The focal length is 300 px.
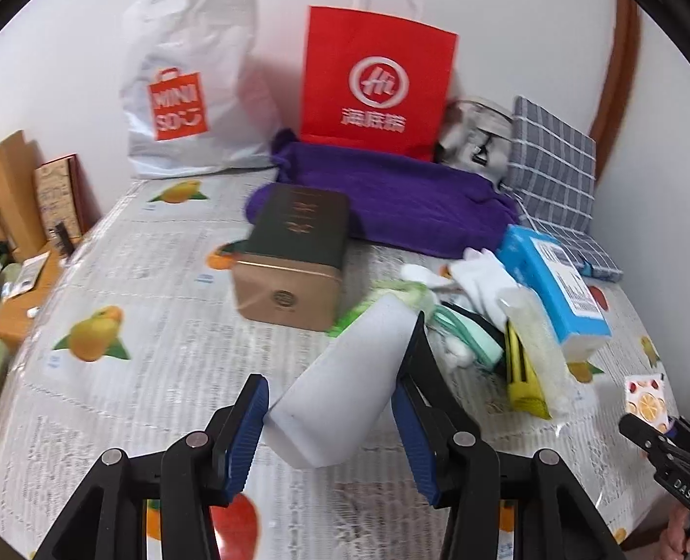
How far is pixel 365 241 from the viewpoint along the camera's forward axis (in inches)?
13.28

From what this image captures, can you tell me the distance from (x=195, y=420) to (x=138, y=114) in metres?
0.42

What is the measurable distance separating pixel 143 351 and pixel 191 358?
0.04 metres

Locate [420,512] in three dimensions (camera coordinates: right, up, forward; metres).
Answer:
(0.051, -0.148, 0.146)

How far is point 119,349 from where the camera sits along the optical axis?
192 mm

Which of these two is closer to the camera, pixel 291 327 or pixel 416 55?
pixel 291 327

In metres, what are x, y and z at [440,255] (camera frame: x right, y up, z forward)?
(0.110, 0.029, 0.334)

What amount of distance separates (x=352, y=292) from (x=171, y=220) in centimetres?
23.9

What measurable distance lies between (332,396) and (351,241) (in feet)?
0.81

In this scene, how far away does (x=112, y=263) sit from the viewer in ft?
0.85

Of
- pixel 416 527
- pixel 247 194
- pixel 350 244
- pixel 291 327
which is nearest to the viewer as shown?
pixel 416 527

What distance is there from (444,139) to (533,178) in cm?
17.1

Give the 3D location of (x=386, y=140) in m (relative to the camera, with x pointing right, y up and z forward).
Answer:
(0.068, 0.229, 0.450)

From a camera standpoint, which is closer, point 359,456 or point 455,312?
point 359,456

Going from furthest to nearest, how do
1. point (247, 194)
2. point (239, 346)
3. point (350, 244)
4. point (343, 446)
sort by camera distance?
point (247, 194), point (350, 244), point (239, 346), point (343, 446)

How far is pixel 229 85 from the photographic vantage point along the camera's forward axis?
29.9 cm

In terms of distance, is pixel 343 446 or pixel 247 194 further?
pixel 247 194

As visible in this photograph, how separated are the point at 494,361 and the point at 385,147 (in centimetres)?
37.8

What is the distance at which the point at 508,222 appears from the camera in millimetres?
384

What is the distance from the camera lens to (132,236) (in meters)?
0.29

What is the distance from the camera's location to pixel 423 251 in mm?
330

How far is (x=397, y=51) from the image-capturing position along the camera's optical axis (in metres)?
0.35

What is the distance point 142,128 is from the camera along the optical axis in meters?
0.32
